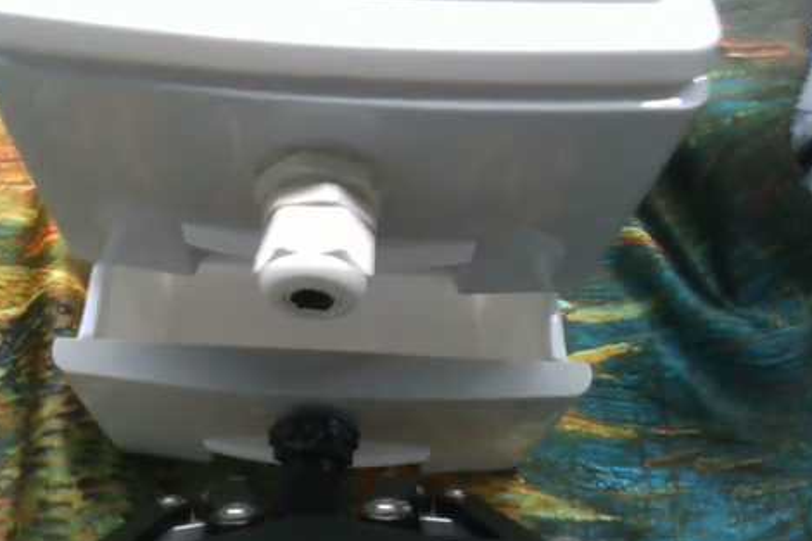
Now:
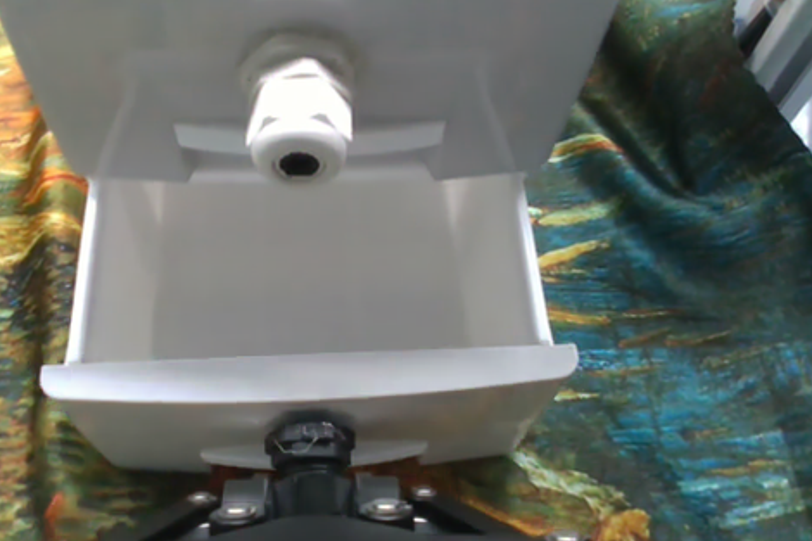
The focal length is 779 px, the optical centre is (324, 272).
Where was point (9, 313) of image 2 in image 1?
[1, 373]
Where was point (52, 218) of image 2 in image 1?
[54, 276]
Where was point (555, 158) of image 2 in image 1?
hidden
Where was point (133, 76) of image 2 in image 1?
[140, 177]
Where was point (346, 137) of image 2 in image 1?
[366, 272]
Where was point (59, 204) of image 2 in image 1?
[63, 261]
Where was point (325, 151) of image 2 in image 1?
[341, 290]
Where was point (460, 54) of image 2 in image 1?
[499, 183]
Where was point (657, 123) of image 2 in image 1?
[702, 224]
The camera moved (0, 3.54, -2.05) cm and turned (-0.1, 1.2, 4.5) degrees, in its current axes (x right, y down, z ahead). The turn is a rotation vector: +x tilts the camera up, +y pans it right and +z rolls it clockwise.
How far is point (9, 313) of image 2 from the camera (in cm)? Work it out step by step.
Same point in image 1: (1, 373)
Lens distortion: small
Corrected for the turn = (1, 373) rotated by (0.1, -1.2, -4.5) degrees = (-9, 398)
Disparity in y = 398 − 313 = 85 px
Pixels from centre = 398 − 272 = 126 px
Depth = (focal length × move down − pixels from centre × move ahead) / disparity = (779 × 3.54 − 126 × (-2.05)) / 85 = (2757.66 − (-258.3)) / 85 = 3015.96 / 85 = 35.5 cm
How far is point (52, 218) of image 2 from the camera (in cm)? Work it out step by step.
Same point in image 1: (54, 276)
Lens distortion: small
Corrected for the turn = (54, 276) rotated by (0.1, -1.2, -4.5) degrees = (37, 297)
Disparity in y = 297 − 218 = 79 px
Pixels from centre = 297 − 272 = 25 px
Depth = (focal length × move down − pixels from centre × move ahead) / disparity = (779 × 3.54 − 25 × (-2.05)) / 79 = (2757.66 − (-51.25)) / 79 = 2808.91 / 79 = 35.6 cm
